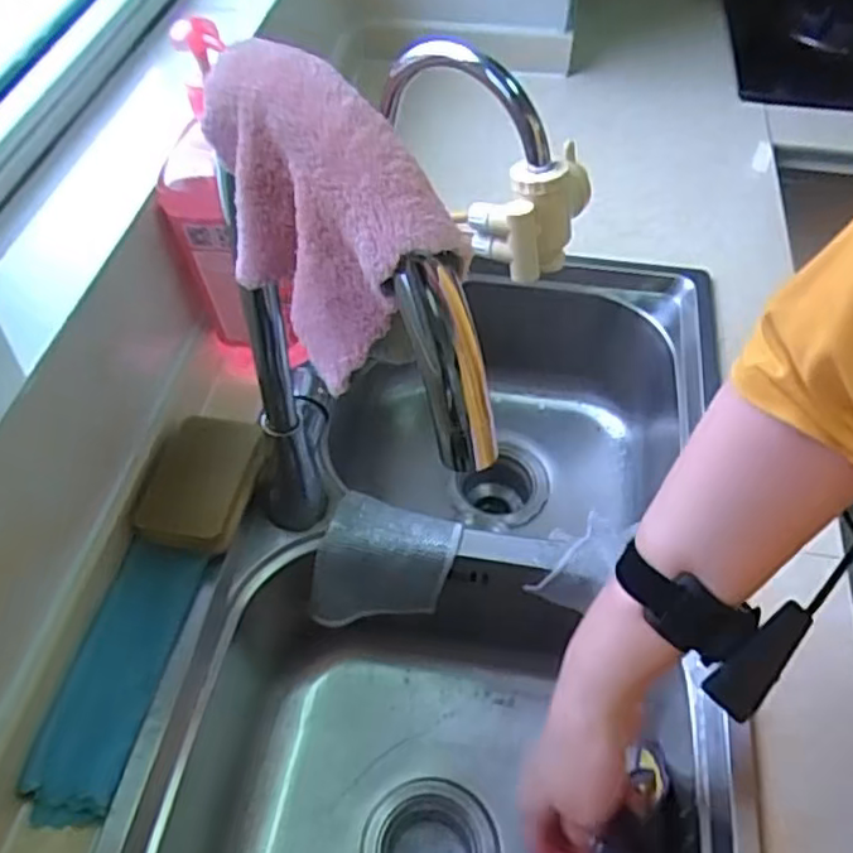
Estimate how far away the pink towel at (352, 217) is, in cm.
31.0
